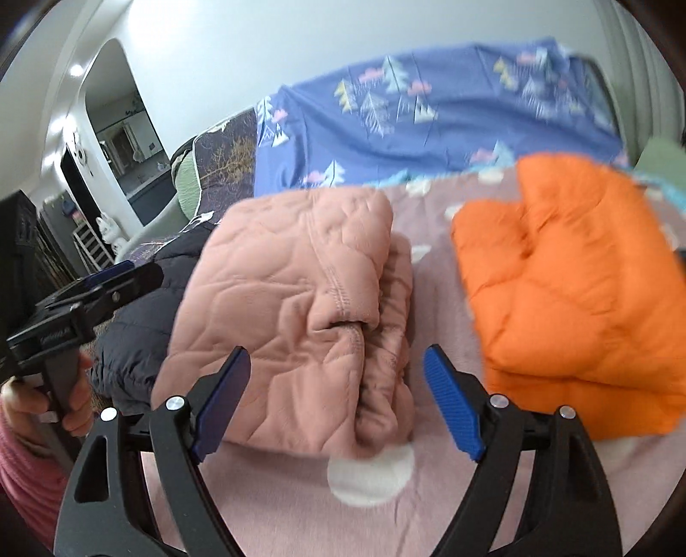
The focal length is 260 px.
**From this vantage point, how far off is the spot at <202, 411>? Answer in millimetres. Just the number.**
69

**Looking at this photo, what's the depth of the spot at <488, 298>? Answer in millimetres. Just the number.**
161

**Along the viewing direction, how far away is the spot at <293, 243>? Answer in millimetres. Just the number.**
222

